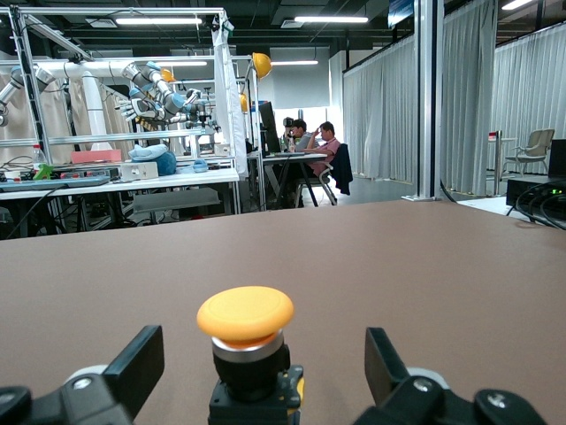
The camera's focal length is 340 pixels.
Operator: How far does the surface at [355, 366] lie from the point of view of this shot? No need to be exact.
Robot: 22 cm
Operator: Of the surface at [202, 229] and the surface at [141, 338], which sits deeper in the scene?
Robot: the surface at [202, 229]
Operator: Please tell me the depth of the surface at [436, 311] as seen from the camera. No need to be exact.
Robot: 28 cm
